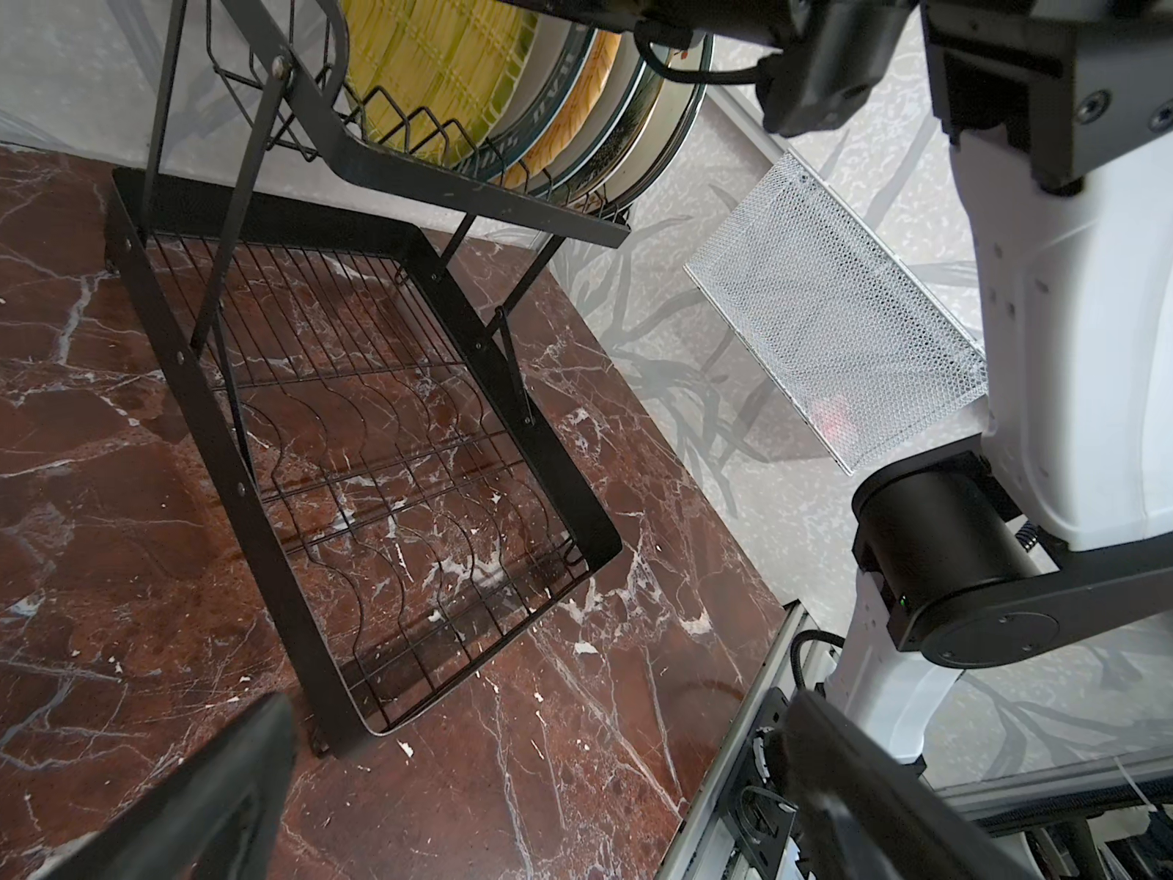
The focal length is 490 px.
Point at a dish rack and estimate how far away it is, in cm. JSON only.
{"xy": [418, 518], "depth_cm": 43.0}
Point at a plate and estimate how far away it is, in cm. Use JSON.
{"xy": [443, 53], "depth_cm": 28.3}
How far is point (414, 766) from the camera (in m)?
0.320
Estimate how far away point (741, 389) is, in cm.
78.7
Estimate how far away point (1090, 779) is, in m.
0.586
